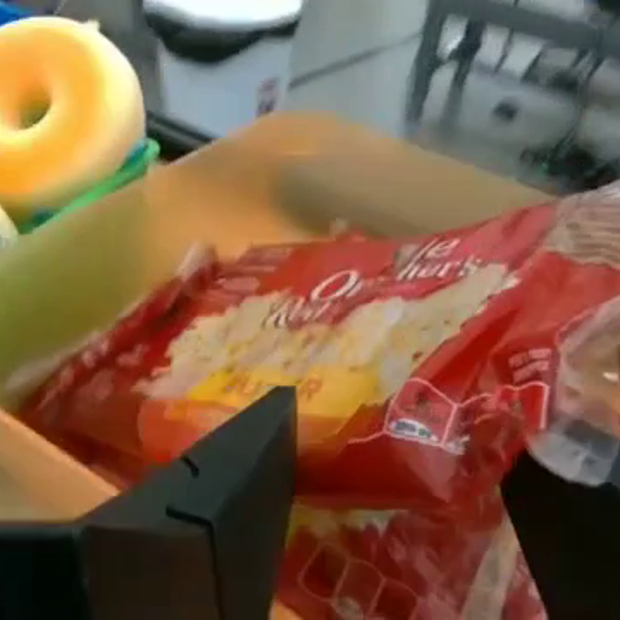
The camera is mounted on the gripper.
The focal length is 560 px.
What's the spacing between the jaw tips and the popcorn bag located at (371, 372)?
0.9 centimetres
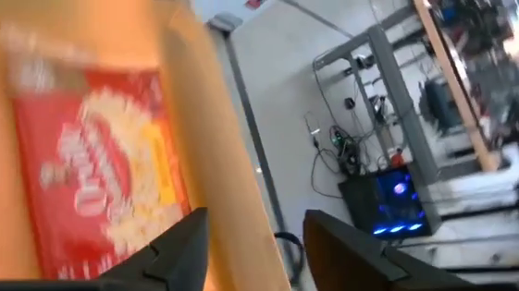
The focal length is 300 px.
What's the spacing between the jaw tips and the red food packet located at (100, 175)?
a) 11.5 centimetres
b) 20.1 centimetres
a) 11.5 centimetres
